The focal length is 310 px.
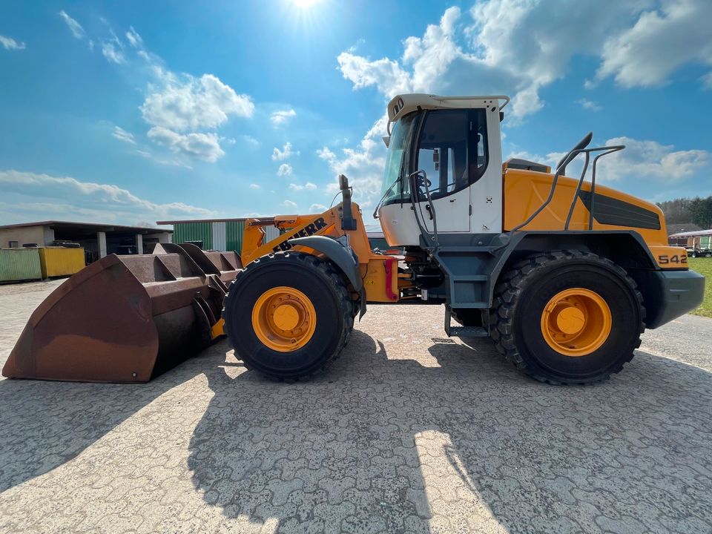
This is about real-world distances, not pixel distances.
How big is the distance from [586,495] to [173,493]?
2.18 meters

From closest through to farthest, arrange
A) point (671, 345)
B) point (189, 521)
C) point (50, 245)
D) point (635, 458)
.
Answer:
1. point (189, 521)
2. point (635, 458)
3. point (671, 345)
4. point (50, 245)

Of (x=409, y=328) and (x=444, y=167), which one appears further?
(x=409, y=328)

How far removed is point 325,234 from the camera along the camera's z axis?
3.61 metres

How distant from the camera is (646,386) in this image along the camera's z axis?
9.47ft

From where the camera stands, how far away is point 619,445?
203 centimetres

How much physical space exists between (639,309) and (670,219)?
331 feet

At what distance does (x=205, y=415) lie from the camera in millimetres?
2375

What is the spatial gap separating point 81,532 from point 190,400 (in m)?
1.18

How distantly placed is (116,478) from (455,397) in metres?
2.39

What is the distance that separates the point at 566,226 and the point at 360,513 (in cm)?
299

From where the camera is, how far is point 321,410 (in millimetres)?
2451

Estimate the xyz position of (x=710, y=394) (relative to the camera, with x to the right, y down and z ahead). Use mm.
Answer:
(3118, 1124, 2725)

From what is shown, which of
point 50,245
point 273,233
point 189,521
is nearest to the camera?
point 189,521

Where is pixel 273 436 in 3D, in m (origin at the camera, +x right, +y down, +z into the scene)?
(-0.57, 1.16, 2.12)

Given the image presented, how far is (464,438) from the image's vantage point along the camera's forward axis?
2.10 meters

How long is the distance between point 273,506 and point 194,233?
25.1 metres

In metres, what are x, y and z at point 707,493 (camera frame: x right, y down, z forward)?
(1.86, 1.20, 1.64)

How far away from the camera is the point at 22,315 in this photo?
646 centimetres

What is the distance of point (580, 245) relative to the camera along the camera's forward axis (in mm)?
3195

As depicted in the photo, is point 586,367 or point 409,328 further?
point 409,328

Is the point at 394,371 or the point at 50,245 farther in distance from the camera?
the point at 50,245

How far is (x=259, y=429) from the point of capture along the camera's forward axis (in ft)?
7.23
